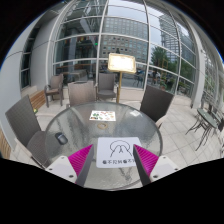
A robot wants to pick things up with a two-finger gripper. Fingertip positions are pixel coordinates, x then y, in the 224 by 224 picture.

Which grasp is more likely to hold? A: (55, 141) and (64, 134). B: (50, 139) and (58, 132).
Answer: A

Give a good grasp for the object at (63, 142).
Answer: [[57, 143], [64, 135]]

